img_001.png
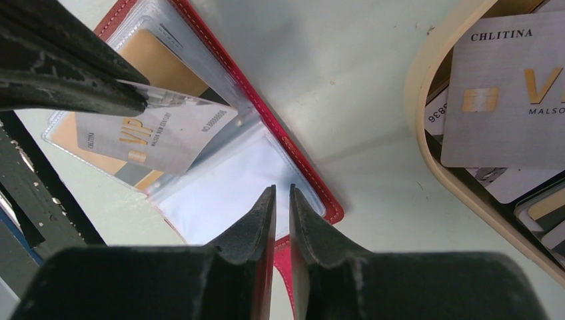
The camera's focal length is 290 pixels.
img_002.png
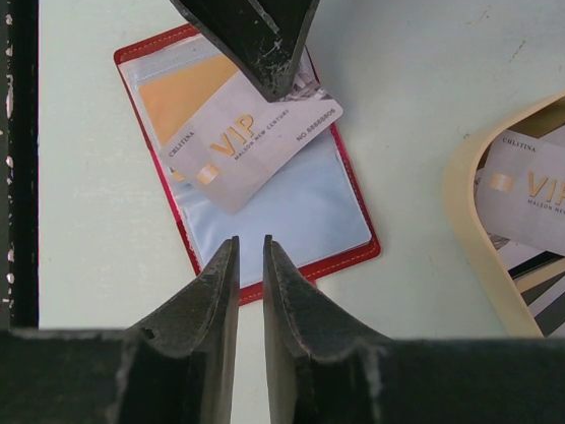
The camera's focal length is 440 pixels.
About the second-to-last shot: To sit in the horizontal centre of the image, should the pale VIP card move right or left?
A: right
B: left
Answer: B
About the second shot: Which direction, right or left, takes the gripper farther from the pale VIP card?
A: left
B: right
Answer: A
